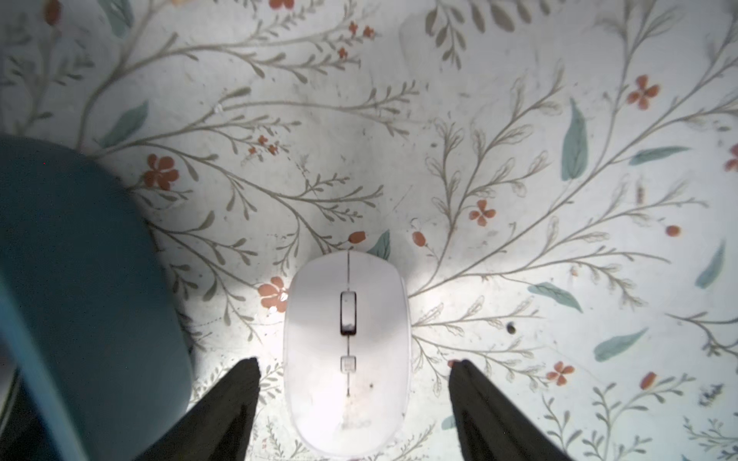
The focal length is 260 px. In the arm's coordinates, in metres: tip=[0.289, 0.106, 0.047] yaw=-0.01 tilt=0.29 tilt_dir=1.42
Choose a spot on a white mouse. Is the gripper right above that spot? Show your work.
White mouse: pixel (347, 319)
Spot straight below the gripper: (357, 345)
Error right in the image ≈ -0.005 m
Error up in the image ≈ 0.010 m
Image right, in the arm's axes = (cos(yaw), sin(yaw)) = (cos(-0.01), sin(-0.01)) = (1.000, -0.010)
Image up, in the arm's axes = (-sin(yaw), cos(yaw)) = (0.010, 1.000)
Move = error right × image right + error up × image up = -0.005 × (1.000, -0.010) + 0.010 × (0.010, 1.000) = (-0.005, 0.010) m
Target = tip + move = (0.289, 0.106) + (-0.005, 0.010) = (0.284, 0.116) m
Length of the move = √((-0.005)² + 0.010²) = 0.011 m
Lined up (within 0.02 m)? 0.011 < 0.02, so yes
